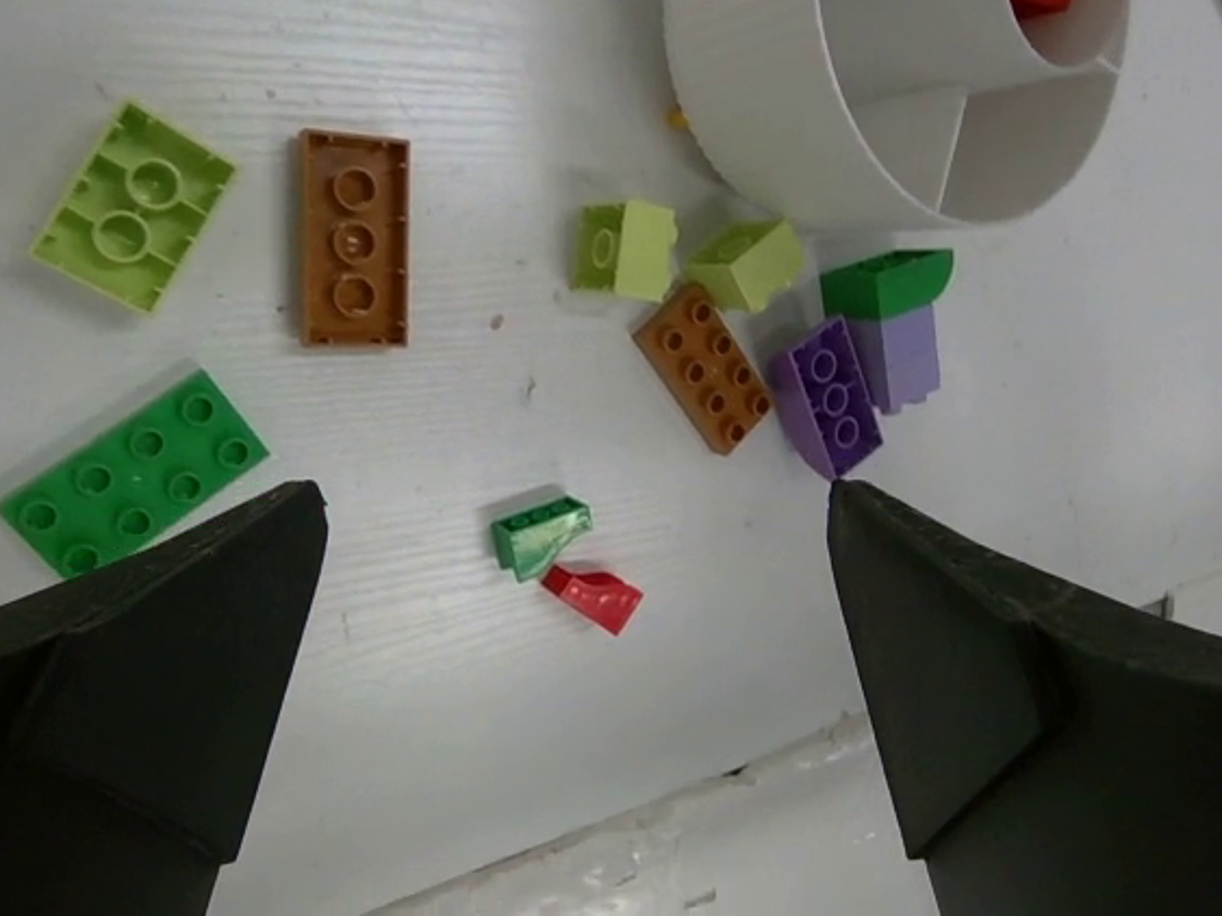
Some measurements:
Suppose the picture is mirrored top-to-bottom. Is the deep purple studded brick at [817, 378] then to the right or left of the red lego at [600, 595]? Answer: right
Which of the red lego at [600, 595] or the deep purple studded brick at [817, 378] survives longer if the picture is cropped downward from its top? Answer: the red lego
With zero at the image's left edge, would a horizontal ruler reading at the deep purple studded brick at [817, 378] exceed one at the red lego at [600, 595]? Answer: yes
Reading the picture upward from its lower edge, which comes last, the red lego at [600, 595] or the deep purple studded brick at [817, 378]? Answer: the deep purple studded brick
